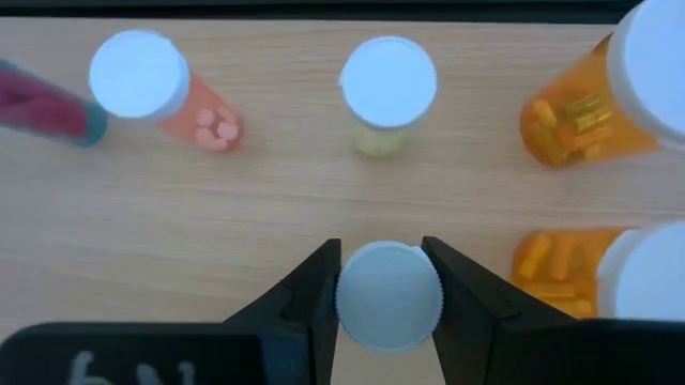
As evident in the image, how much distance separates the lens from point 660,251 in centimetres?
8.5

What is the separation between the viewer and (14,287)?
0.151 meters

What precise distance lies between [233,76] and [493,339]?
0.478 feet

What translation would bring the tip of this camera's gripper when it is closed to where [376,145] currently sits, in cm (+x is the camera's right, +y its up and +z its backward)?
(0.2, 3.8, -3.3)

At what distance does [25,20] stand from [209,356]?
0.685 ft

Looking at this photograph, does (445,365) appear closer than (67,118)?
Yes

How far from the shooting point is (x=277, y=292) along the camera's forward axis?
69 mm

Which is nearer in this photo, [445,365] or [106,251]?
[445,365]

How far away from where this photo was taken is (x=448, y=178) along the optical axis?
0.499 feet

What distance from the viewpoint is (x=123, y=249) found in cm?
15.2

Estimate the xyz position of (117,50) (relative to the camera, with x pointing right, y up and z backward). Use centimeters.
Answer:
(-6.3, 4.0, -9.5)

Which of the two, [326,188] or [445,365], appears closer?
[445,365]

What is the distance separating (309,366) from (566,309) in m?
0.123

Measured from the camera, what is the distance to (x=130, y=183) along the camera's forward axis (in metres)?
0.154

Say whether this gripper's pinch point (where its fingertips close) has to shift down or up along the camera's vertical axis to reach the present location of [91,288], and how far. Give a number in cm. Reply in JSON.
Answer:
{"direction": "down", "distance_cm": 2.3}

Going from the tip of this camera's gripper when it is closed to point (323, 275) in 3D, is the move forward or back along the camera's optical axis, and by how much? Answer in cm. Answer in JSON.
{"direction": "back", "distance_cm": 3.1}

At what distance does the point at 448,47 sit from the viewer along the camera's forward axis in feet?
0.516

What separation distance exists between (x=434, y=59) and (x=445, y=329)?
0.396 feet

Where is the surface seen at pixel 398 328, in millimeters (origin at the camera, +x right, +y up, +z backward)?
(12, -31, -79)

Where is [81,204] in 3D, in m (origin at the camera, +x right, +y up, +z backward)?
(-0.118, -0.005, -0.153)

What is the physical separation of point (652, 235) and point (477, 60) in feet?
0.335

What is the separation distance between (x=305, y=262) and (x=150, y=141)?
11.2cm

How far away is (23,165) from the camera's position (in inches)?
6.10

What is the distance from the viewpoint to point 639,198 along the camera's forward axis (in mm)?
151

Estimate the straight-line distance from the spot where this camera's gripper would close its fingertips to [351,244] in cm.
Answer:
4.2
